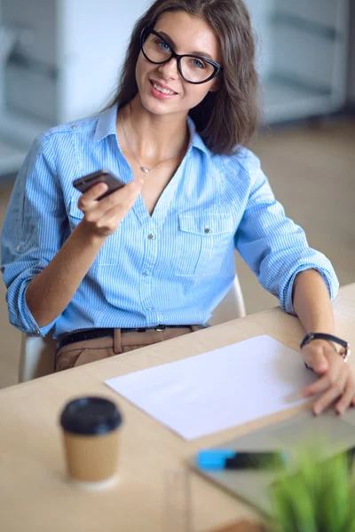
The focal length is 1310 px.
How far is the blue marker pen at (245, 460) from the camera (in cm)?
163.5
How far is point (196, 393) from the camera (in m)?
1.794
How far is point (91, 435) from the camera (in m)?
1.574
